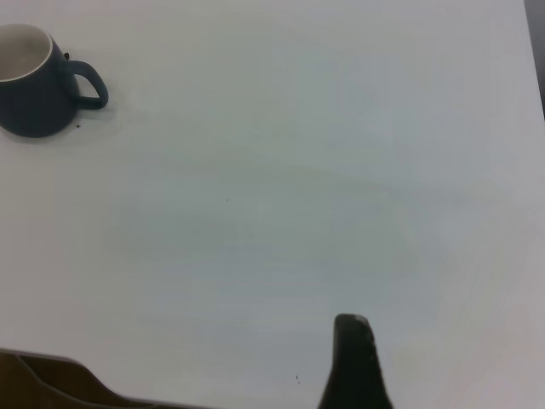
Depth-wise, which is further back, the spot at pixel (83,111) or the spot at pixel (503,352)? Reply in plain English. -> Comparing the spot at pixel (83,111) with the spot at pixel (503,352), the object at greater depth is the spot at pixel (83,111).
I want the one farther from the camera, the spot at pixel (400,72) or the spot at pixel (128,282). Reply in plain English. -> Of the spot at pixel (400,72) and the spot at pixel (128,282), the one with the larger depth is the spot at pixel (400,72).
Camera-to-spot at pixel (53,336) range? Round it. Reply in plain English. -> From the viewpoint of this photo, the spot at pixel (53,336) is 0.46 metres away.
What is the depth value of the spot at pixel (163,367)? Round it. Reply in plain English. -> Looking through the camera, the spot at pixel (163,367) is about 0.45 metres away.
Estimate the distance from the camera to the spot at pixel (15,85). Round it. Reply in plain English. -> From where the picture was taken, the spot at pixel (15,85) is about 0.49 metres away.
